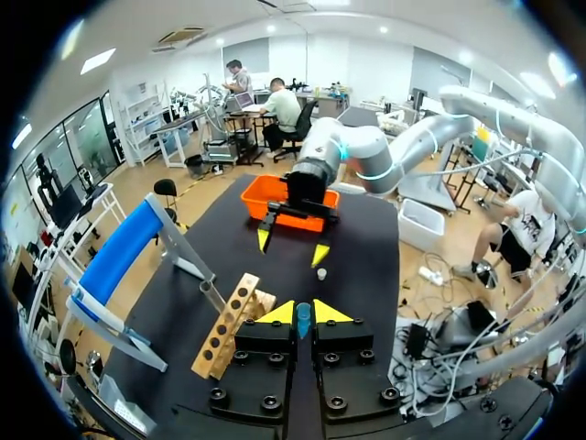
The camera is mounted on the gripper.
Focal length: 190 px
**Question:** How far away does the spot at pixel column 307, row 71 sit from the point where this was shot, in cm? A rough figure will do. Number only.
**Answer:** 382

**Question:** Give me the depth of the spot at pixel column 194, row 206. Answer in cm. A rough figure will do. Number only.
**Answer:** 193

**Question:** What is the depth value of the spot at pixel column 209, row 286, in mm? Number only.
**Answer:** 250

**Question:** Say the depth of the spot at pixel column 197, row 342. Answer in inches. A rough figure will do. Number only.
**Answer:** 14

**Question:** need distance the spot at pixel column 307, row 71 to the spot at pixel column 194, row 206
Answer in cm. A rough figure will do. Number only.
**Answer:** 447

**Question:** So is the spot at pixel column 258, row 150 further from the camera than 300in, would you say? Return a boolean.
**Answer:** False

